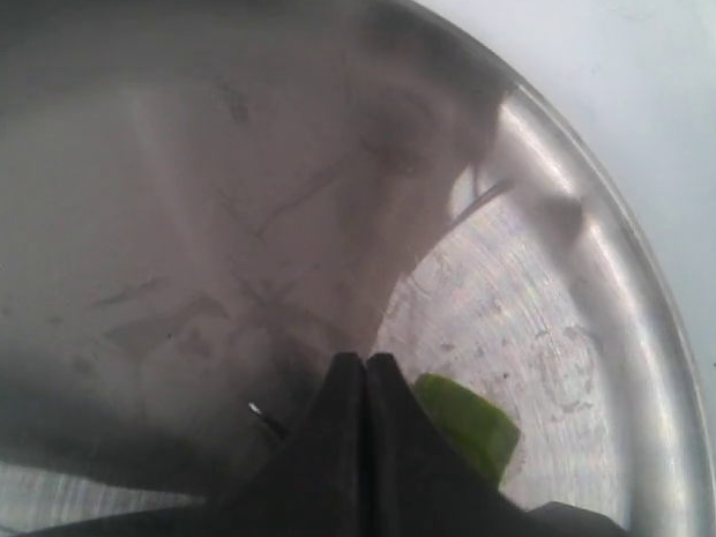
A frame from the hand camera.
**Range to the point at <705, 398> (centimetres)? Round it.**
22

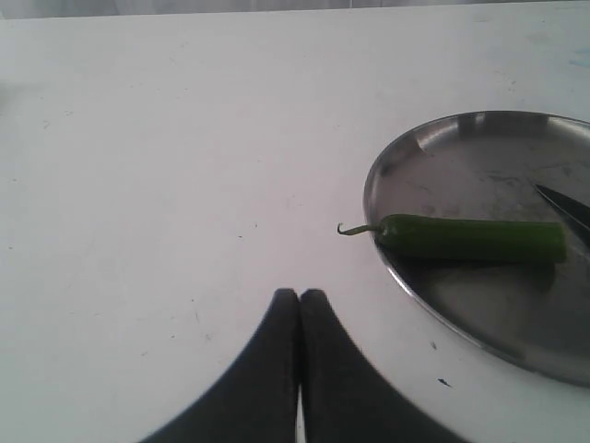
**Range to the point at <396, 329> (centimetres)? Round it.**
26

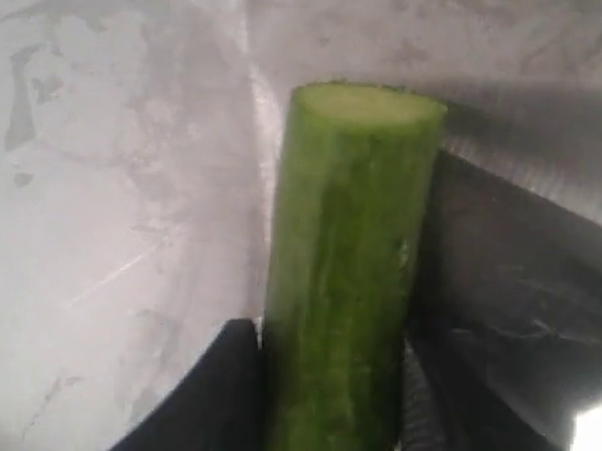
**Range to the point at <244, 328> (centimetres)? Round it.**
11

